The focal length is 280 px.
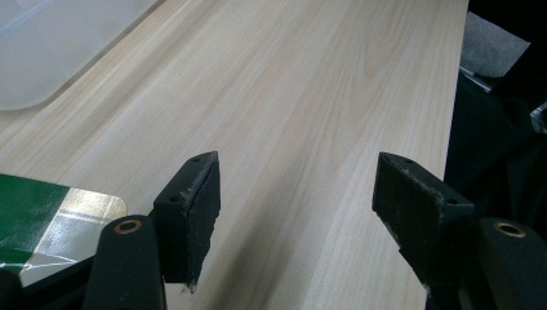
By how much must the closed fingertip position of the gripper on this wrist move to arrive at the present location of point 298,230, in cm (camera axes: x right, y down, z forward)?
(0.3, 3.2, 3.3)

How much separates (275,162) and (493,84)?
142.8 centimetres

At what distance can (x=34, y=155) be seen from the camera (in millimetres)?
134

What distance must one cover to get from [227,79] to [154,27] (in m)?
0.060

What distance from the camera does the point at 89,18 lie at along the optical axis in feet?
0.447

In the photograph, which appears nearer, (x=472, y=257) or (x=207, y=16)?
(x=472, y=257)

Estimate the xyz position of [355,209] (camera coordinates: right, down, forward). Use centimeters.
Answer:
(4.6, 3.1, 15.8)

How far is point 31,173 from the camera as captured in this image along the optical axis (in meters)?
0.130

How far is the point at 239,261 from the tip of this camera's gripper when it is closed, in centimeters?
5.5

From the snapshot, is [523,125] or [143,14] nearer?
[143,14]

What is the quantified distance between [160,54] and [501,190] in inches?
11.62

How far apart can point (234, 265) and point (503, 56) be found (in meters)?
1.723

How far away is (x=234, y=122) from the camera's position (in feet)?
0.542

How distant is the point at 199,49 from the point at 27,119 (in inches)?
3.95

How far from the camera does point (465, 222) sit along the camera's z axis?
68 millimetres

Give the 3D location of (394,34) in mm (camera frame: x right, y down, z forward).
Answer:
(101, -101, 233)

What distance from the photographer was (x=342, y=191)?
6.35 inches

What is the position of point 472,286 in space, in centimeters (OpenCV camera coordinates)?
(4.5, 3.0, 6.3)

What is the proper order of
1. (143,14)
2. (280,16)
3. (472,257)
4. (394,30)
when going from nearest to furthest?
(472,257) → (143,14) → (280,16) → (394,30)

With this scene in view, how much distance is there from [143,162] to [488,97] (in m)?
0.348

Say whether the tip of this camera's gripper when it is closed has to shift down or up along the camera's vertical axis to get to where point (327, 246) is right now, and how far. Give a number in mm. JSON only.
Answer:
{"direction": "down", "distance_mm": 40}

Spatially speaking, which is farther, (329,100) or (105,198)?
(329,100)

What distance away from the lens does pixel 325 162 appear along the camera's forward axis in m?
0.167

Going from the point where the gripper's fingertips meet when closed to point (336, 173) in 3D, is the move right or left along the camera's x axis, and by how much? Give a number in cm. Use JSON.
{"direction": "right", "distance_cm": 2.7}

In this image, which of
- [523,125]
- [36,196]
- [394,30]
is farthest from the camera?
[523,125]

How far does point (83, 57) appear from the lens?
0.479 ft

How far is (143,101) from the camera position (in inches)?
6.23
